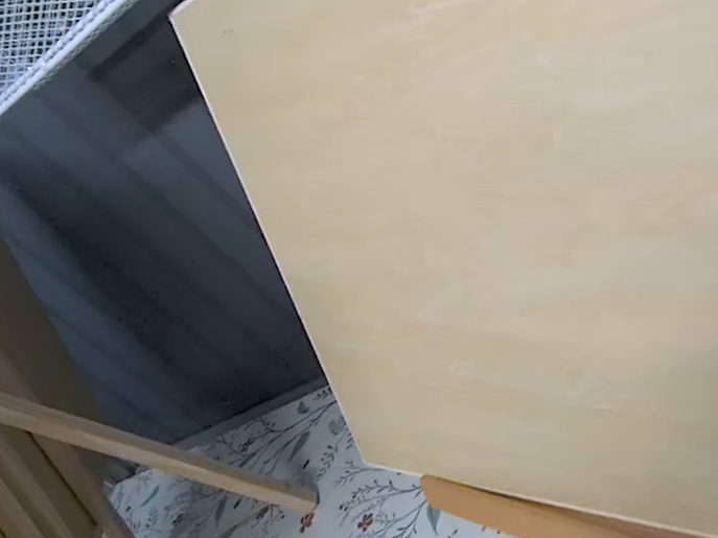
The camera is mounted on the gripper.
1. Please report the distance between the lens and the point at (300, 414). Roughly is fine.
74 cm or so.
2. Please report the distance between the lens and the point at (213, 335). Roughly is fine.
77 cm or so.
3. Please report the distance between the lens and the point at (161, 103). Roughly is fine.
60 cm or so.
